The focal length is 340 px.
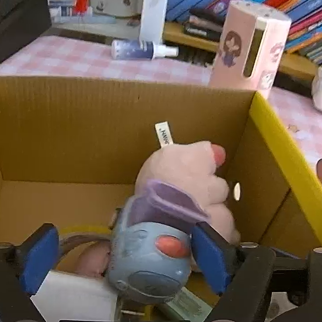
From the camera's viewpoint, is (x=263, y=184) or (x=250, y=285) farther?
(x=263, y=184)

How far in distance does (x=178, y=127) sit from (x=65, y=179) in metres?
0.122

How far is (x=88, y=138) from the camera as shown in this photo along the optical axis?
0.959 ft

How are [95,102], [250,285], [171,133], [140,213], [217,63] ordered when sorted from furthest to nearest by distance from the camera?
[217,63]
[171,133]
[95,102]
[140,213]
[250,285]

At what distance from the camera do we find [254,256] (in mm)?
96

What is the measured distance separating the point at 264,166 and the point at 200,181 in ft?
0.189

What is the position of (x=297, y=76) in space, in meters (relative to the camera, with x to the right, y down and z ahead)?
(0.265, -0.157, 0.595)

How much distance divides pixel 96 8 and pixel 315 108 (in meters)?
0.532

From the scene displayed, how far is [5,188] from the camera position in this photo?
30.5cm

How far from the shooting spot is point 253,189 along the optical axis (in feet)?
0.957

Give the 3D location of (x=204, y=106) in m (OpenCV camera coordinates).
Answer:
(0.038, -0.047, 0.288)

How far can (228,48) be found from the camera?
0.393 m

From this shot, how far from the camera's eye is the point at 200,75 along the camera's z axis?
0.565m

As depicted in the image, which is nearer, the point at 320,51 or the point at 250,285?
the point at 250,285

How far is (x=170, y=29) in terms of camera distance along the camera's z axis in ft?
1.993

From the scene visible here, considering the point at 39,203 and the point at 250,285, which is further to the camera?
the point at 39,203

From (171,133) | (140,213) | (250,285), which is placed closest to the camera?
(250,285)

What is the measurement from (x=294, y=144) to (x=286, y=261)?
158 millimetres

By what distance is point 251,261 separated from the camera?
92 millimetres

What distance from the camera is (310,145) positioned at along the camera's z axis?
0.464 metres

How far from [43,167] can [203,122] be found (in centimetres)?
15.5

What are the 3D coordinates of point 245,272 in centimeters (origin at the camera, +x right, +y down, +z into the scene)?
(2.3, 3.0, 8.6)

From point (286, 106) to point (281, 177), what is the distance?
1.099 ft
